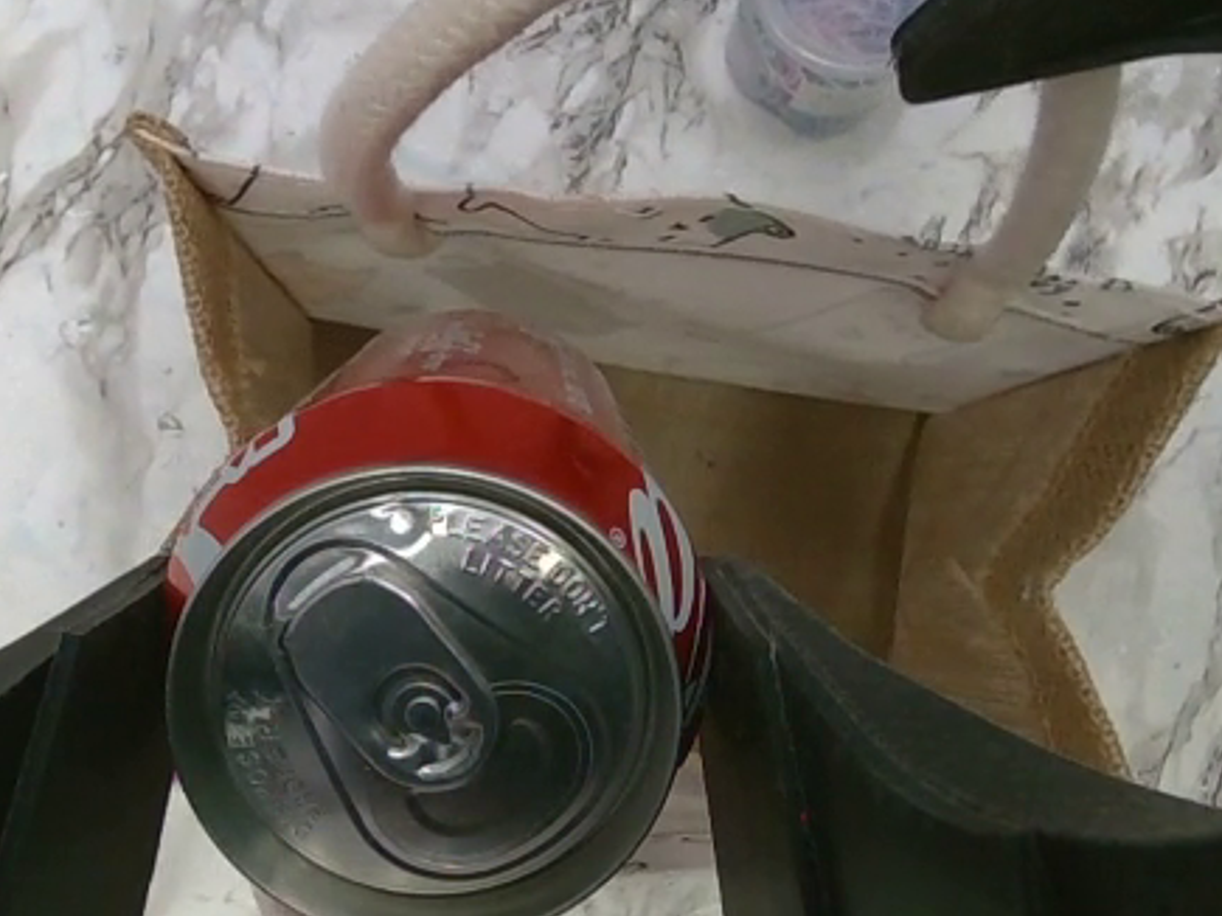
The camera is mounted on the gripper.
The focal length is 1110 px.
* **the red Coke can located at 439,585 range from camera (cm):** 11.2
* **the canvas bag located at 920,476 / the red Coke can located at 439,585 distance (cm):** 26.5
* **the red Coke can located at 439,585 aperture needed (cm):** 6.1
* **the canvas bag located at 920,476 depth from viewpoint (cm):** 33.9
